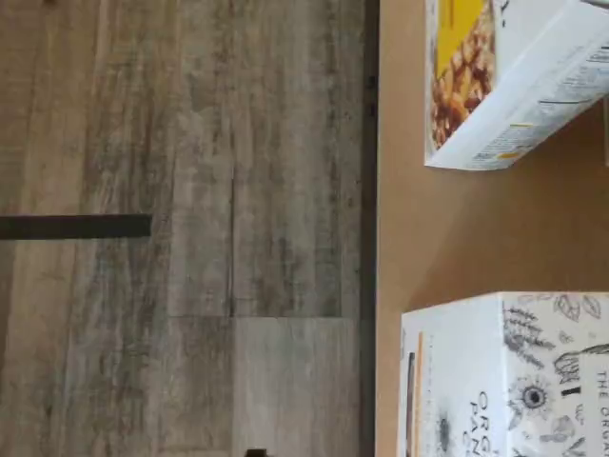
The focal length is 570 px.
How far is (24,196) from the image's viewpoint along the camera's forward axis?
45.4cm

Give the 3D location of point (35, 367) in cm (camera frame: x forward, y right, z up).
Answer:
(43.1, -20.7, -9.5)

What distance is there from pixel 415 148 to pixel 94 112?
26.1 cm

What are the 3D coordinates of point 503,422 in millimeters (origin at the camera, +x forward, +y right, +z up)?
(196, 65, -62)

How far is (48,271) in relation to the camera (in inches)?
17.50

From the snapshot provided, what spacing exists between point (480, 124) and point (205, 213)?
233mm

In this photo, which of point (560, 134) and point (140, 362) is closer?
point (560, 134)

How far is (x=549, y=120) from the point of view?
0.994ft

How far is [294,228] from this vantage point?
0.46 m

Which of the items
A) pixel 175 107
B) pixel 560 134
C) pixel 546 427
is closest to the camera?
pixel 546 427

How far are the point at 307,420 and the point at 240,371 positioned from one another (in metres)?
0.06

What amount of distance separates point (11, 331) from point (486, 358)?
1.205 feet

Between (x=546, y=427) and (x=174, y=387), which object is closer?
(x=546, y=427)

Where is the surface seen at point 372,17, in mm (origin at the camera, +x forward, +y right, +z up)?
(495, 51, 190)

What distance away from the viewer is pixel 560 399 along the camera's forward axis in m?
0.19

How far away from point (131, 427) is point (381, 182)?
25.6 centimetres

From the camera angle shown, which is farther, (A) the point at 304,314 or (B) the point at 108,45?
(B) the point at 108,45

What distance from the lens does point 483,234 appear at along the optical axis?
391 mm

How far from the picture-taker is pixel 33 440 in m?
0.42

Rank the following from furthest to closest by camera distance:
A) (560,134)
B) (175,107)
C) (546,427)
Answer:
(175,107), (560,134), (546,427)

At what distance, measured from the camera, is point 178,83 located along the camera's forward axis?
47.7cm

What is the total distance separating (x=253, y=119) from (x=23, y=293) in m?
0.23

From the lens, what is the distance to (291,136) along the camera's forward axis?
475mm
